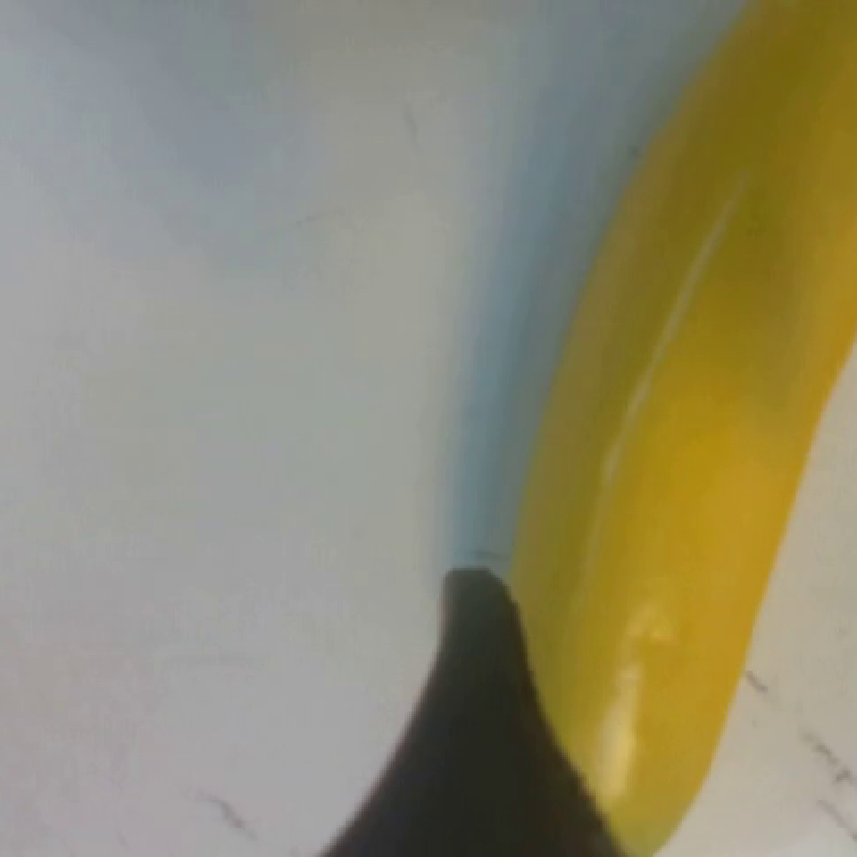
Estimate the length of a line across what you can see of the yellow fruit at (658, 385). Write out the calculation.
Physical span ≈ 3.9 cm
Edges: (564, 350), (810, 442)
Span in the image = √((810 - 564)² + (442 - 350)²) = 263 px
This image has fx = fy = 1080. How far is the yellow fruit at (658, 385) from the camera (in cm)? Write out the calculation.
Distance from the camera = focal length · physical span / span in the image = 1080 · 3.9 / 263 = 16.0 cm
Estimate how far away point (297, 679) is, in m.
0.201
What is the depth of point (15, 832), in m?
0.206
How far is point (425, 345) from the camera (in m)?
0.191
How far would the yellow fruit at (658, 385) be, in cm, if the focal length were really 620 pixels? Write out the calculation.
Distance from the camera = focal length · physical span / span in the image = 620 · 3.9 / 263 = 9.2 cm
